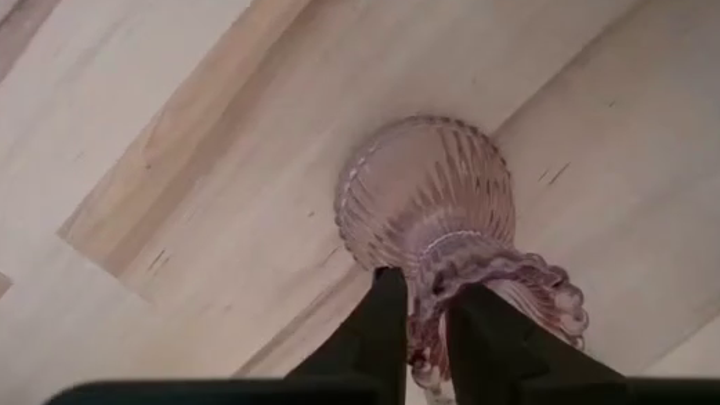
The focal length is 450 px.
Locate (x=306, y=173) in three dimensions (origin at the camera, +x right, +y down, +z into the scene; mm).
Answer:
(-20, -11, 171)

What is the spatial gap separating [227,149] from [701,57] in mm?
175

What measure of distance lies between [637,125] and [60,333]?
0.25m

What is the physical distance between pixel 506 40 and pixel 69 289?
19.6cm

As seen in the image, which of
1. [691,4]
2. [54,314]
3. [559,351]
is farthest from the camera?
[54,314]

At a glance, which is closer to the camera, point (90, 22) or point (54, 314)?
point (90, 22)

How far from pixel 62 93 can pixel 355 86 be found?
103mm

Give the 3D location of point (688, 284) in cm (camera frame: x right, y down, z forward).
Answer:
(14.2, 3.5, 18.3)

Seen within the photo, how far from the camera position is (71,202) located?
176 millimetres

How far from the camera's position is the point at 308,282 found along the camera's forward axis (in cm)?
18.6

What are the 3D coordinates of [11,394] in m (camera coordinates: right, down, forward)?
(-0.157, 0.087, 0.207)

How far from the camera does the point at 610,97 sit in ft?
0.52

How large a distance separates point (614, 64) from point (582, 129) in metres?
0.03

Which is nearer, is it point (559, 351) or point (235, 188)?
point (559, 351)

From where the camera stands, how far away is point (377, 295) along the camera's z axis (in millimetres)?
89

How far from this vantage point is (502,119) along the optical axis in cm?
16.2

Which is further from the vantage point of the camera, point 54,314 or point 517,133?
point 54,314

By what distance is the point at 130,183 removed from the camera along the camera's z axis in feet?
0.57

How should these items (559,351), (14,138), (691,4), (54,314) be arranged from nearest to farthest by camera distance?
(559,351) → (691,4) → (14,138) → (54,314)

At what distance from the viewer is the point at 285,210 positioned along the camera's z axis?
0.576 ft

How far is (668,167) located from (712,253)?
47 millimetres

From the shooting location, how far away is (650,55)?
0.15m

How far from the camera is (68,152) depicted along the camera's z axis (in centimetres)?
17.0
